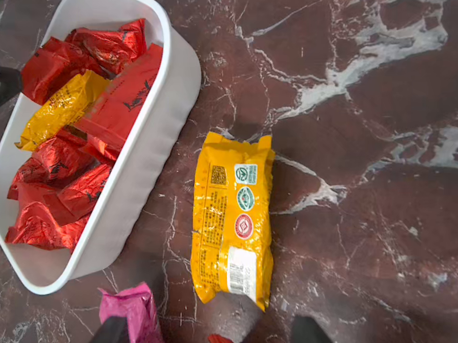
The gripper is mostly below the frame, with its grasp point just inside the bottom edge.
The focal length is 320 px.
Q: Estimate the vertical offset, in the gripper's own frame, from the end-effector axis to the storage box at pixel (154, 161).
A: down: 3.9 cm
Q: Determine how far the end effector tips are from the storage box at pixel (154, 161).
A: 18.2 cm
